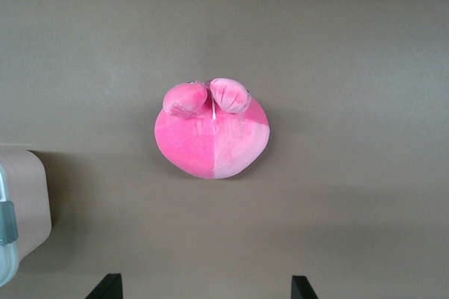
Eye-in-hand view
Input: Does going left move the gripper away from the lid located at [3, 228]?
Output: No
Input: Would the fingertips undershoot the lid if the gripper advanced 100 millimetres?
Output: Yes
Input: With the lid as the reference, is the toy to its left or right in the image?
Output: Right
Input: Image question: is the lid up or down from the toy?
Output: Down
